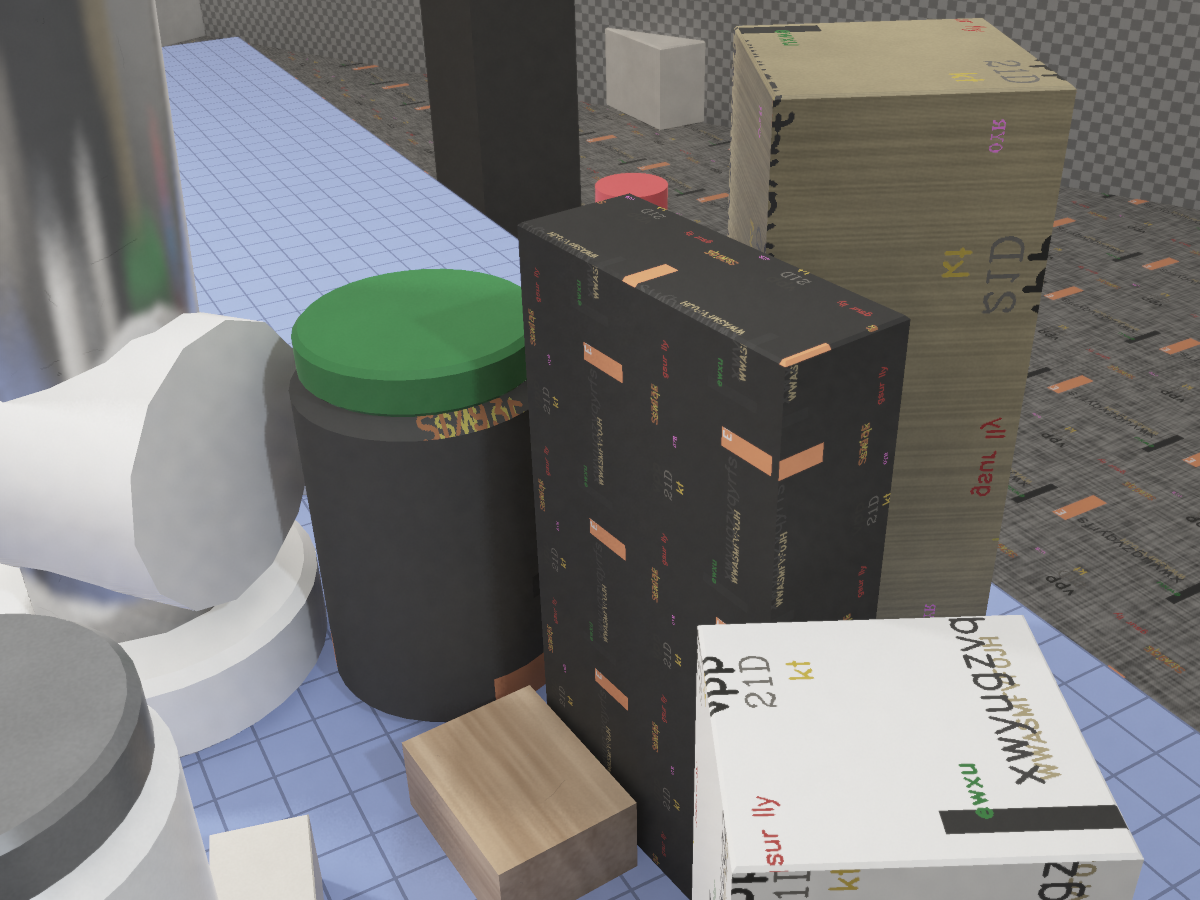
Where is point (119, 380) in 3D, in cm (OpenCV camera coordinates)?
(-13.7, -2.0, 35.6)

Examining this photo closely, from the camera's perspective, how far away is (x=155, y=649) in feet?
1.318

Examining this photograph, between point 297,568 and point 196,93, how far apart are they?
2.636 ft

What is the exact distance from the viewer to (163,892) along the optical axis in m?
0.216

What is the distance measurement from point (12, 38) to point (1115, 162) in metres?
2.800

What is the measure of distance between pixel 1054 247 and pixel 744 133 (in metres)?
2.386

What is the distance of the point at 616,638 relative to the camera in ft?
1.114

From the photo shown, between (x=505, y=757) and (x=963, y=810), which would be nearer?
(x=963, y=810)

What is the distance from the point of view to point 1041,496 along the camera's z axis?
5.767 feet

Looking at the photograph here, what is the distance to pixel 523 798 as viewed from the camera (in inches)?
13.98

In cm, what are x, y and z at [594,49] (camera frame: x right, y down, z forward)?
(-1.5, -110.0, 342.3)

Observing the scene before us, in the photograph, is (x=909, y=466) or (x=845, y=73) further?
(x=909, y=466)

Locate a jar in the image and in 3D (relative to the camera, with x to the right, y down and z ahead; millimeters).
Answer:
(422,488), at (-52, 11, 364)

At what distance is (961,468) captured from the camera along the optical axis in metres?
0.345

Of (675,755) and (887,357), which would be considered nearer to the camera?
(887,357)

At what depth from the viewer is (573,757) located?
0.368m

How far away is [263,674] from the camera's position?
41.2cm

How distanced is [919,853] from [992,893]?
0.015m
